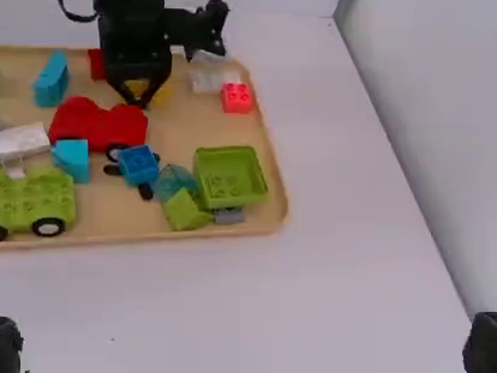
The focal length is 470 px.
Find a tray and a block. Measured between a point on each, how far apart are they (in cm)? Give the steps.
Tray: pixel (189, 121), depth ≈ 55.0 cm
Block: pixel (69, 151), depth ≈ 45.0 cm
Offset in the image plane ≈ 11.0 cm
Depth offset = 55.0 - 45.0 = 10.0 cm
Distance = sqrt(offset in the image plane^2 + depth offset^2) = sqrt(11.0^2 + 10.0^2) = 14.9 cm
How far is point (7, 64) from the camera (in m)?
0.544
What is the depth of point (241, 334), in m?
0.412
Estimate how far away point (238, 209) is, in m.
0.474
